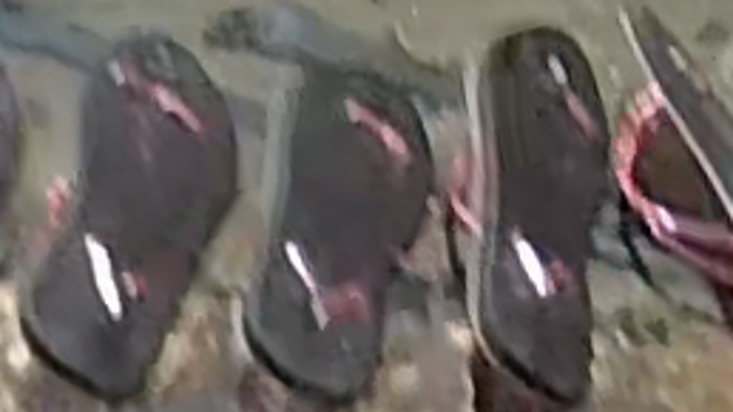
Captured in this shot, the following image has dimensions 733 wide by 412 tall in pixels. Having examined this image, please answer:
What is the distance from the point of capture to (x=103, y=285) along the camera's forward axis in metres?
0.771

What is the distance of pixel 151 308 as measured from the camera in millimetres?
789

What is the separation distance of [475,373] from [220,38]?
30.3 centimetres

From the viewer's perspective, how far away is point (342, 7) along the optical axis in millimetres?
1020

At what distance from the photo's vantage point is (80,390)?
75.9cm

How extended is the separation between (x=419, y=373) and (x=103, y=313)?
0.147 m

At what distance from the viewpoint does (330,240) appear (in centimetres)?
77.9

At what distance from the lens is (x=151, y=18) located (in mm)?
1016

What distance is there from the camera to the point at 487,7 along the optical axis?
0.998 metres

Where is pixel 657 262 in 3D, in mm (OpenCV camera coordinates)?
(147, 29, 822)

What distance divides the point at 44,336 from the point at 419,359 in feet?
0.556

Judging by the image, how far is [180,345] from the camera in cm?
79.1

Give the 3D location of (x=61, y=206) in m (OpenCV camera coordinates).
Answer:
(-0.149, 0.000, 0.816)

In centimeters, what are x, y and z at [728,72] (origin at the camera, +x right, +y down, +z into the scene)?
(20.8, -7.7, 92.4)

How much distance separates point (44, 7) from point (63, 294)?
0.311m

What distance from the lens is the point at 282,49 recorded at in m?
0.950
